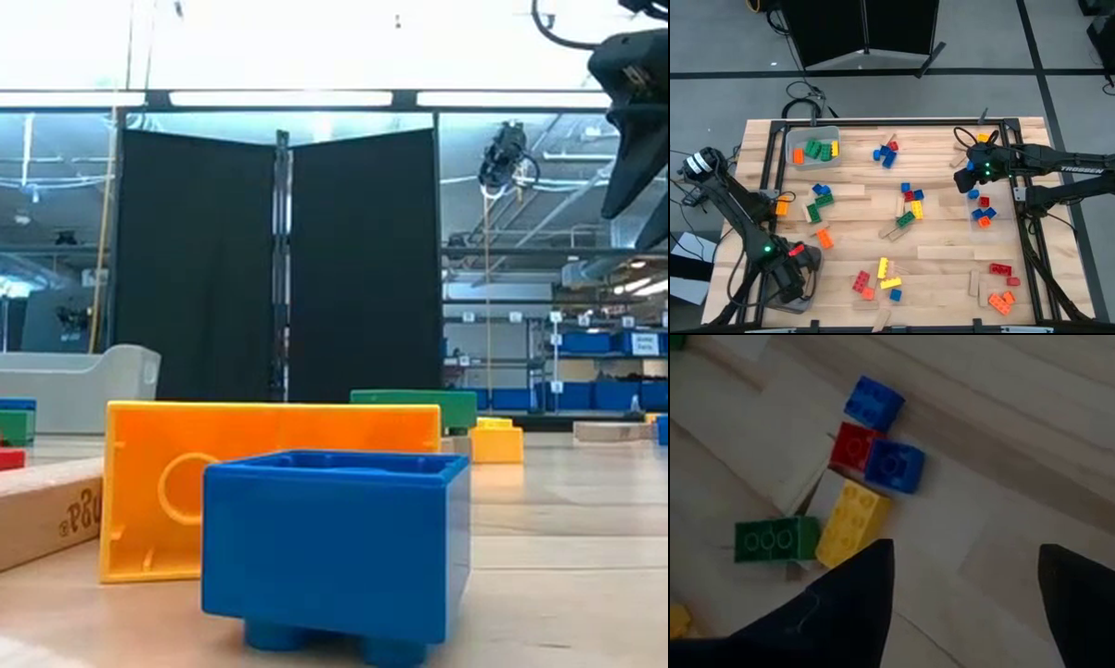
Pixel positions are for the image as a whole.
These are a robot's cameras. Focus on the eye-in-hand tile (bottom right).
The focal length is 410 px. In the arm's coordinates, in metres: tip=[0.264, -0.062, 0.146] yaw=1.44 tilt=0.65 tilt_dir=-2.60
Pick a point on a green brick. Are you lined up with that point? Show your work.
Green brick: at (776, 539)
Spot straight below the gripper: (1058, 548)
Gap right in the picture ≈ -0.192 m
Gap up in the picture ≈ 0.004 m
Picture right, in the arm's axes = (cos(yaw), sin(yaw)) = (cos(1.44), sin(1.44)) = (0.130, 0.991)
Picture up, in the arm's axes = (-sin(yaw), cos(yaw)) = (-0.991, 0.130)
Move = gap right × picture right + gap up × picture up = -0.192 × (0.130, 0.991) + 0.004 × (-0.991, 0.130) = (-0.029, -0.190) m
New position = tip + move = (0.264, -0.062) + (-0.029, -0.190) = (0.235, -0.252) m
Length of the move = √((-0.029)² + (-0.190)²) = 0.192 m
Lined up (within 0.02 m)? 0.192 ≥ 0.02, so no
